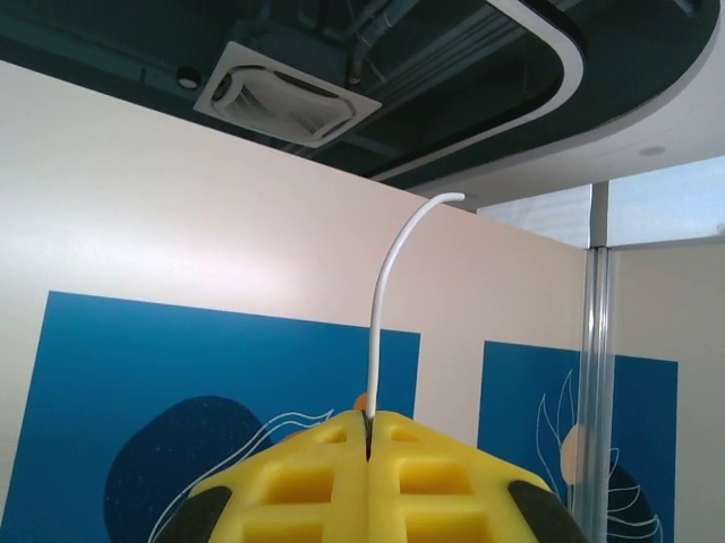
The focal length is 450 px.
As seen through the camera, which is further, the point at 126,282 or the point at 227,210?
the point at 227,210

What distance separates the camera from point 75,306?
0.388 metres

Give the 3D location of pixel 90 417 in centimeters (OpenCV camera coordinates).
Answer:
(-24.1, 13.0, 38.9)

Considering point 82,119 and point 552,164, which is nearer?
point 82,119

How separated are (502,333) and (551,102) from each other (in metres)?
0.375

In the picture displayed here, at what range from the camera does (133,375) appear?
409 mm

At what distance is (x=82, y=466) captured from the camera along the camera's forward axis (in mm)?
383

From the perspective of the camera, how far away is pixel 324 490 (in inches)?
2.88

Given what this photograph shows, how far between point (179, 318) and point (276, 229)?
0.139 meters

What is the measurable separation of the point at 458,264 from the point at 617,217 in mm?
388

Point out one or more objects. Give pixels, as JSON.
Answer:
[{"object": "thin white wire", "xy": [376, 307]}]

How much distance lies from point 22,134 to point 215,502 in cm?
43.7

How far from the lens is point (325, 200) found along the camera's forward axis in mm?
531

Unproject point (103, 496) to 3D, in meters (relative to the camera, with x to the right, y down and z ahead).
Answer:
(-0.230, 0.200, 0.391)

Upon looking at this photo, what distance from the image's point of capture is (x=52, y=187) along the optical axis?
38.2 centimetres

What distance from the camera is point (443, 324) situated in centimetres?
62.4

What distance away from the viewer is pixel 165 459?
42.1cm

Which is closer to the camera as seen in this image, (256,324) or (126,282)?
(126,282)
